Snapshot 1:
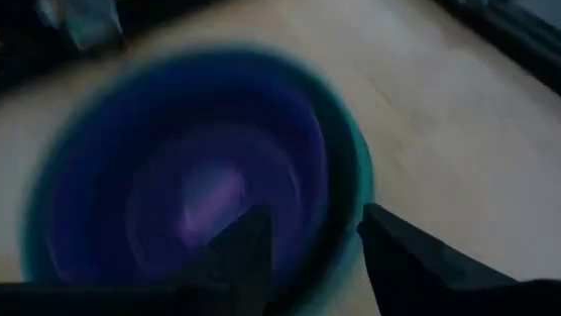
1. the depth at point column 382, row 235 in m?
0.084 meters.
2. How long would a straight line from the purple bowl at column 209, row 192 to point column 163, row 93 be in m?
0.063 meters.
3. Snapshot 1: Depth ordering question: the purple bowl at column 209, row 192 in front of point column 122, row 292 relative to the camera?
No.
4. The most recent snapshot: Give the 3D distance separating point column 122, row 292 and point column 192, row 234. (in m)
0.154 meters.
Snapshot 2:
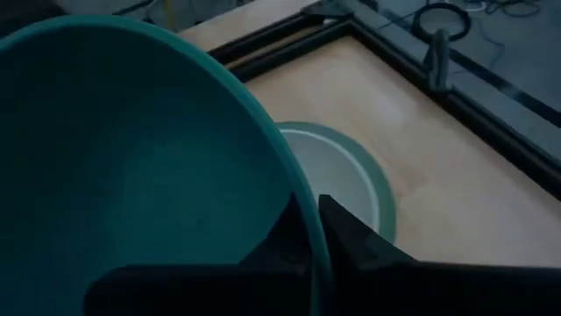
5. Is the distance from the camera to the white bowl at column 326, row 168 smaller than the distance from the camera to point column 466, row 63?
Yes.
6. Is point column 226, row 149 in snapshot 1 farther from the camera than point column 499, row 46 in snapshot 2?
No.
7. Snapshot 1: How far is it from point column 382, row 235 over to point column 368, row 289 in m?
0.126 meters.
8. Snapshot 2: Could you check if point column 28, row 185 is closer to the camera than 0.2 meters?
Yes.
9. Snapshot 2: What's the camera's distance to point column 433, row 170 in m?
0.306 meters.
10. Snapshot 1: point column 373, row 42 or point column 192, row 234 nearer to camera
Point column 192, row 234.
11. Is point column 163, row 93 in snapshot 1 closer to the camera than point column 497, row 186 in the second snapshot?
Yes.
